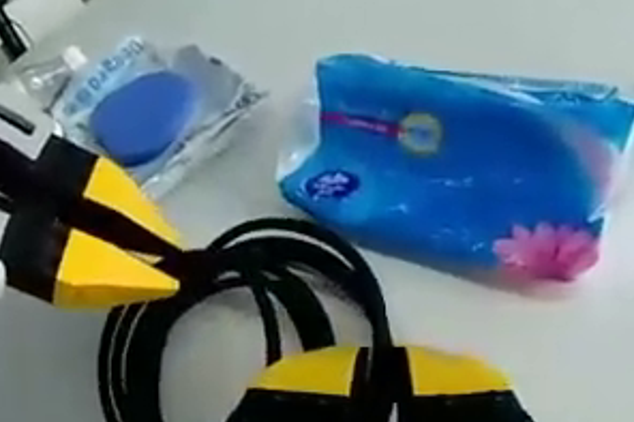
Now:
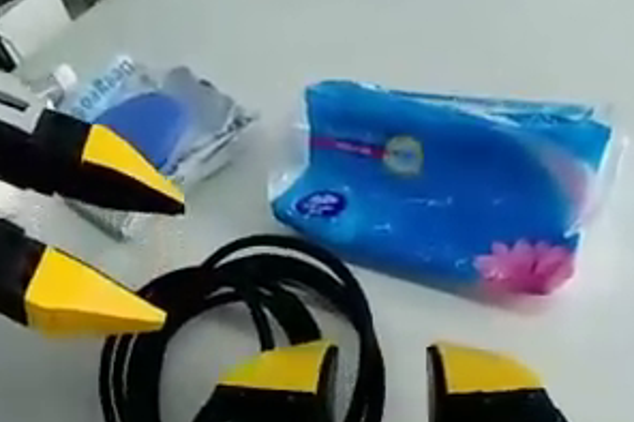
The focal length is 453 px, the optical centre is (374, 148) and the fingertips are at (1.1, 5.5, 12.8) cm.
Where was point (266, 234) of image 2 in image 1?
[274, 217]
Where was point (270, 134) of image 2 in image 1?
[280, 111]
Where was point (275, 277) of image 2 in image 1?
[282, 260]
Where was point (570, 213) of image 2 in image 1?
[595, 195]
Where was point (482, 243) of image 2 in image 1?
[503, 226]
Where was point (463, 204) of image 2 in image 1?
[483, 185]
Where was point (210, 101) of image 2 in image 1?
[220, 79]
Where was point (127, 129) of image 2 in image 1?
[135, 109]
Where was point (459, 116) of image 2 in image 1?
[479, 93]
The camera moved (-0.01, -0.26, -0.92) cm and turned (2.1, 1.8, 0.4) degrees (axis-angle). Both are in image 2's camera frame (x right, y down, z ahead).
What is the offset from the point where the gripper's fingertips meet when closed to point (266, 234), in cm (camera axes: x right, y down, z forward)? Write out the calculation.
Same point in image 1: (274, 217)
Lens distortion: small
Without the rotation = (274, 217) rotated by (-2.1, -1.8, -0.4) degrees = (259, 235)
Shift in x = 259 - 266 = -7 px, too small to triangulate
Depth ~ 18.9 cm
Right of the camera ~ -4.7 cm
Down from the camera ~ 3.7 cm
Offset = (right, down, depth) - fingertips = (-4.7, 3.7, 18.9) - (1.1, 5.5, 12.8) = (-5.8, -1.8, 6.1) cm
Between the fingers? no
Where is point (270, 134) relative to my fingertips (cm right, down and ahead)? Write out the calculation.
Same point in image 1: (280, 111)
Lens distortion: small
Without the rotation = (280, 111) rotated by (-2.1, -1.8, -0.4) degrees = (265, 128)
Shift in y = 128 - 134 = -6 px, too small to triangulate
Depth ~ 26.4 cm
Right of the camera = (x - centre x) * depth / focal length = (270 - 374) * 26.4 / 453 = -6.1 cm
Down from the camera = (y - centre y) * depth / focal length = (134 - 148) * 26.4 / 453 = -0.8 cm
Offset = (right, down, depth) - fingertips = (-6.1, -0.8, 26.4) - (1.1, 5.5, 12.8) = (-7.2, -6.3, 13.6) cm
Between the fingers? no
